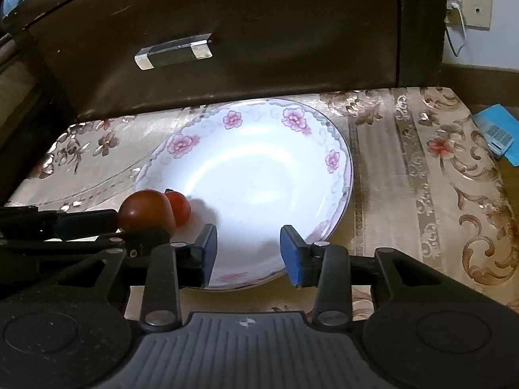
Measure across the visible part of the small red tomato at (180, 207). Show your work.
Real size ≈ 2.8 cm
Endpoints: (174, 190), (186, 223)
Size in pixels = √((186 − 174)² + (223 − 190)²) = 35 px
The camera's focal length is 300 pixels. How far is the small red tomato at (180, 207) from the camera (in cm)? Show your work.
Depth = focal length × real size / size in pixels = 300 × 2.8 / 35 = 24.0 cm
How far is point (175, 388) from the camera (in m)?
0.037
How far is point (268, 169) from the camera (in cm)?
25.0
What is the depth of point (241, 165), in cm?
26.2
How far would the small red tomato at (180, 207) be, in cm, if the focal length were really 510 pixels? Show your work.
Depth = focal length × real size / size in pixels = 510 × 2.8 / 35 = 40.8 cm
